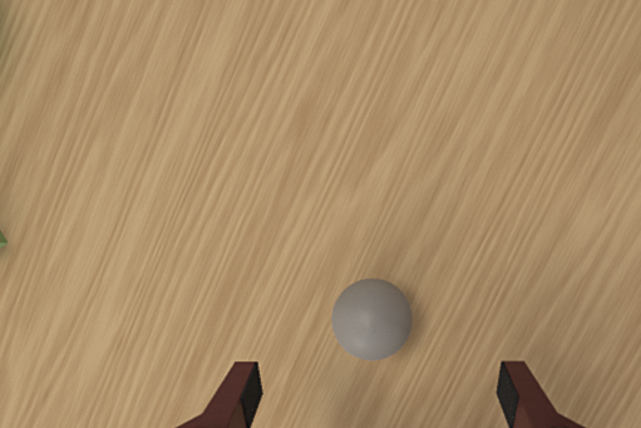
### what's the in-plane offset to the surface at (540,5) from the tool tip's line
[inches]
Right: 3.2 inches; up: 5.0 inches

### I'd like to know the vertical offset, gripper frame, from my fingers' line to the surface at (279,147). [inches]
Up: 2.3 inches

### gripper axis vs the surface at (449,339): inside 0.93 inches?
No

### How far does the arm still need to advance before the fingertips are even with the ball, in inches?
1.6 inches

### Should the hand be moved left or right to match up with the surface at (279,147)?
Left

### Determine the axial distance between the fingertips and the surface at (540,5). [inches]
5.1 inches

